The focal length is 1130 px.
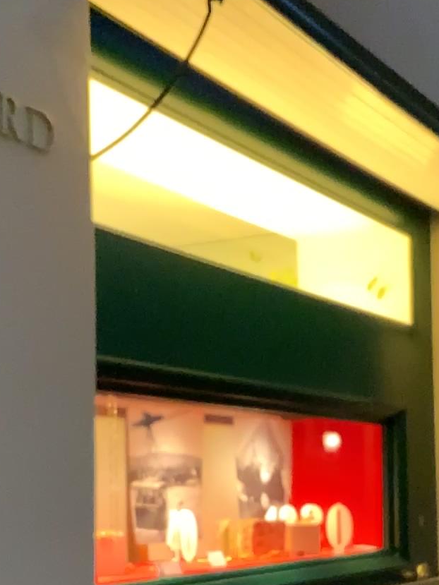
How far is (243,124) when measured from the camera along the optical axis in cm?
433

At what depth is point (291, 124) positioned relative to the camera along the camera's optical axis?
422cm

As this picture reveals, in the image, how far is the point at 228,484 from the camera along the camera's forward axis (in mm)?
4778

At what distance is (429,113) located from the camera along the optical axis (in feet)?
13.1

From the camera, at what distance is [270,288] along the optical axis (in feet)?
14.6

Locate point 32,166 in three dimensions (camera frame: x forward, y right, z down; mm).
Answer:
(2813, -452, -300)

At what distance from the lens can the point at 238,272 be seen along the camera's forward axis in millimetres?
4237

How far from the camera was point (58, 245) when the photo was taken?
2864mm

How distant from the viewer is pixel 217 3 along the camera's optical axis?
126 inches

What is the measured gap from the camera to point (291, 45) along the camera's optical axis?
3359mm

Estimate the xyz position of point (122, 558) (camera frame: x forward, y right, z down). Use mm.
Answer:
(3927, -343, 934)
